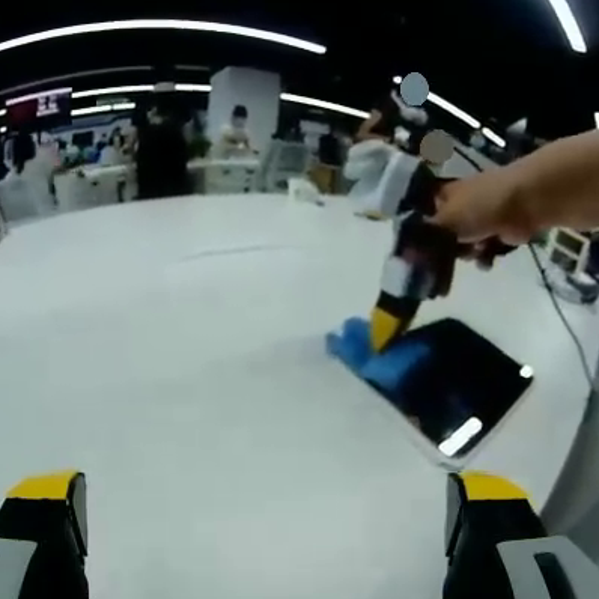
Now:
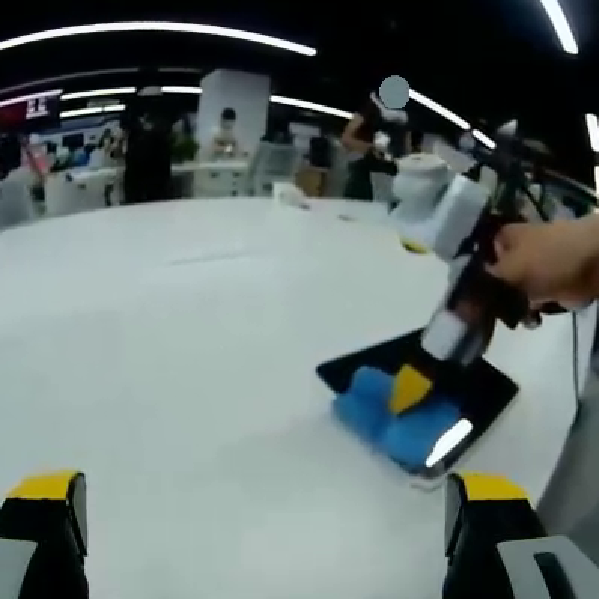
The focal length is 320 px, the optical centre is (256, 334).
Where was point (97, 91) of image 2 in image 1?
[107, 88]
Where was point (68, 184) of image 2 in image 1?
[80, 181]
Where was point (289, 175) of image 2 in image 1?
[302, 172]
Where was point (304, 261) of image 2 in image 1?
[320, 256]
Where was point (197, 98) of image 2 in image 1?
[207, 96]
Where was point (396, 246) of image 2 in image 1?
hidden
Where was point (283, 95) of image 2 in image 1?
[293, 93]
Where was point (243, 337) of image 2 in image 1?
[264, 329]
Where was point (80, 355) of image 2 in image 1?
[102, 346]
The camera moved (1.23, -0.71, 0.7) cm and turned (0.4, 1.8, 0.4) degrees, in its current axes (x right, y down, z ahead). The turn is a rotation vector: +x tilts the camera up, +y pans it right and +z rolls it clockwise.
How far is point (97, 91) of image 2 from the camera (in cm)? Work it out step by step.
Match in image 1: (107, 88)
Lens distortion: too large to triangulate
Depth by eye ≈ 307.8 cm
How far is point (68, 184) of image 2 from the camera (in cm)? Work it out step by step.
Match in image 1: (80, 181)
Lens distortion: too large to triangulate
Depth by eye ≈ 217.1 cm
